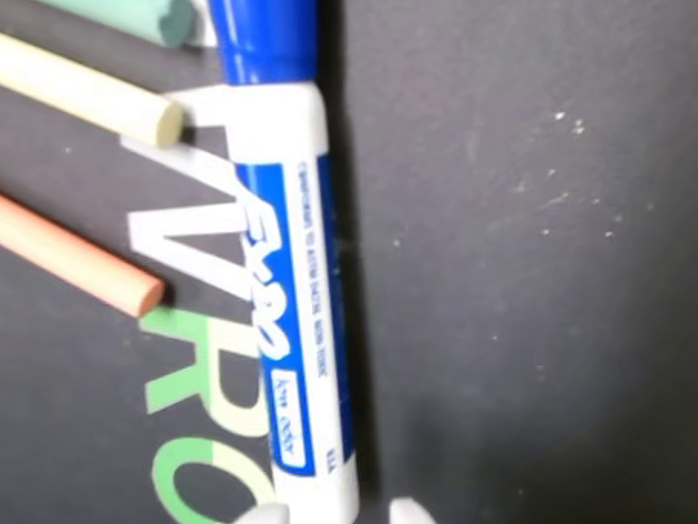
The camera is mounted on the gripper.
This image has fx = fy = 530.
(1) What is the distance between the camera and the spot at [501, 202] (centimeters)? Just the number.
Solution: 9.4
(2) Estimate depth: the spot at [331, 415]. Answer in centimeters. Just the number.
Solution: 10.3
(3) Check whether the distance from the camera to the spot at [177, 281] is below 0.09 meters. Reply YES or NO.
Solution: NO
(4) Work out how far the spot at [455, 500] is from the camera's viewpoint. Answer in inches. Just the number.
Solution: 4.8
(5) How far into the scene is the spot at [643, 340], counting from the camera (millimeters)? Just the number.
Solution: 95
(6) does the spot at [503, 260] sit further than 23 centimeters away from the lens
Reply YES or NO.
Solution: NO
